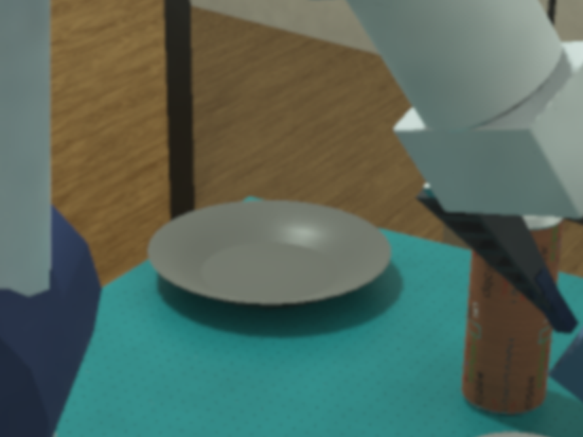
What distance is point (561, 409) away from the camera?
0.875 metres

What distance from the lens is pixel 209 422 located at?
0.855 meters

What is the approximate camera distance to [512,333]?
2.751 feet

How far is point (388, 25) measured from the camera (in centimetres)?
49.7

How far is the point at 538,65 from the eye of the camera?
1.663 feet

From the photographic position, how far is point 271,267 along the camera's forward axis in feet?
3.438

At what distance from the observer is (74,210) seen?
2.661 m

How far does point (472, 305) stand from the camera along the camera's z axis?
0.851 m
